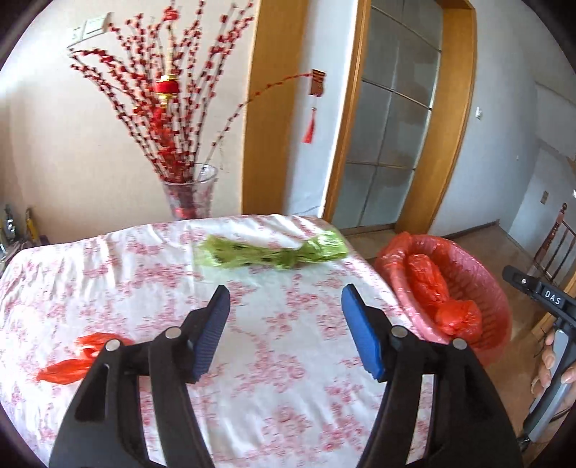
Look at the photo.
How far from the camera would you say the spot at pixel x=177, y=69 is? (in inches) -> 9.8in.
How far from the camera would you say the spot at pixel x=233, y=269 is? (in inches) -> 10.9in.
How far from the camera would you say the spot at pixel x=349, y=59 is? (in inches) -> 23.3in.
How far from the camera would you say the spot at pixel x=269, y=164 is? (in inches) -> 29.6in.
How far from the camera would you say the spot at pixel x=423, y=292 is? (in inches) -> 11.0in.
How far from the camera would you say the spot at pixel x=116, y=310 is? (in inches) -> 7.4in.
